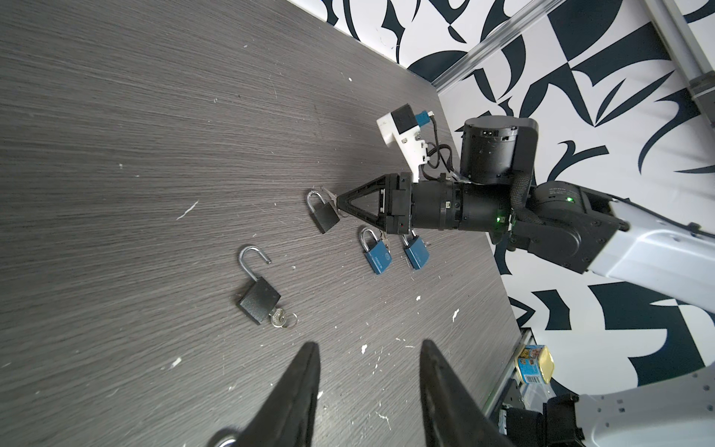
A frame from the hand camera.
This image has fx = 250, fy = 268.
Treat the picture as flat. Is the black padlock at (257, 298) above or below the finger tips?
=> The black padlock at (257, 298) appears above the finger tips in the picture.
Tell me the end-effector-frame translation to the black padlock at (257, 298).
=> The gripper should go 10.1 cm to the left, 8.5 cm down and 11.7 cm forward.
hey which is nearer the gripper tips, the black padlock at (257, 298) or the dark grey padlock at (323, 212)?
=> The black padlock is the nearer one.
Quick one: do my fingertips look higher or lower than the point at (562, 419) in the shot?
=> In the shot, the fingertips appear higher than the point at (562, 419).
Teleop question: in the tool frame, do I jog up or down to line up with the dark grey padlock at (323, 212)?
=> It's down in the gripper's frame.
